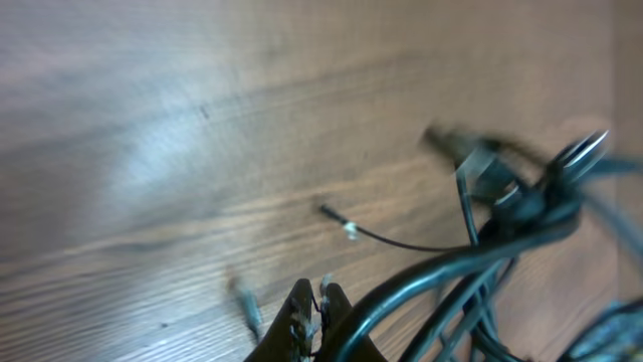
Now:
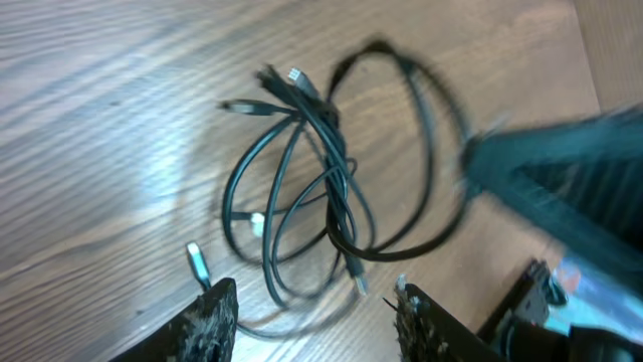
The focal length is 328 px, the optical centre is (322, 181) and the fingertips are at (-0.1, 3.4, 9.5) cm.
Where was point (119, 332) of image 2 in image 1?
[138, 341]
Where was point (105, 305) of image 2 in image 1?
[135, 310]
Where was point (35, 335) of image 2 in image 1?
[62, 325]
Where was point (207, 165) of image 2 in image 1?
[268, 194]
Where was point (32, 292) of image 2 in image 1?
[74, 279]
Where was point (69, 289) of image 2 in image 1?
[108, 285]
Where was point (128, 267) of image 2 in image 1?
[168, 277]
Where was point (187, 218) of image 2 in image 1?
[236, 241]
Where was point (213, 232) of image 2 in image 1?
[255, 260]
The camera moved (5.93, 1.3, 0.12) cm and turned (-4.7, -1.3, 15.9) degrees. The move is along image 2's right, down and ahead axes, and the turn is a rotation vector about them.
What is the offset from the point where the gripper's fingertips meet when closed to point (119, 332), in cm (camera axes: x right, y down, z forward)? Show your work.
Match in image 1: (138, 341)
Lens distortion: small
Without the rotation = (138, 341) rotated by (4.7, 1.3, -15.9) degrees = (199, 348)
Disparity in x = 199 - 119 = 80 px
Pixels from centre = 199 - 322 = -123 px
Depth = (focal length · move right - pixels from centre · move ahead) / disparity = (328 · 5.93 - (-123) · 0.12) / 80 = (1945.04 - (-14.76)) / 80 = 1959.8 / 80 = 24.5 cm
Right of the camera ≈ -15.4 cm
Down from the camera ≈ 11.4 cm
Offset = (right, down, depth) - fingertips = (-15.4, 11.4, 24.5) - (-0.1, 3.4, 9.5) = (-15.3, 8.0, 15.0) cm
If I closed now, would that point be between the fingertips? no
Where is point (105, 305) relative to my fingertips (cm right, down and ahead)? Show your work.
Match in image 1: (135, 310)
Lens distortion: small
Without the rotation = (135, 310) rotated by (4.7, 1.3, -15.9) degrees = (187, 322)
Disparity in x = 187 - 105 = 82 px
Pixels from centre = 187 - 322 = -135 px
Depth = (focal length · move right - pixels from centre · move ahead) / disparity = (328 · 5.93 - (-135) · 0.12) / 82 = (1945.04 - (-16.2)) / 82 = 1961.24 / 82 = 23.9 cm
Right of the camera ≈ -16.0 cm
Down from the camera ≈ 9.2 cm
Offset = (right, down, depth) - fingertips = (-16.0, 9.2, 23.9) - (-0.1, 3.4, 9.5) = (-15.9, 5.8, 14.4) cm
If I closed now, would that point be between the fingertips? no
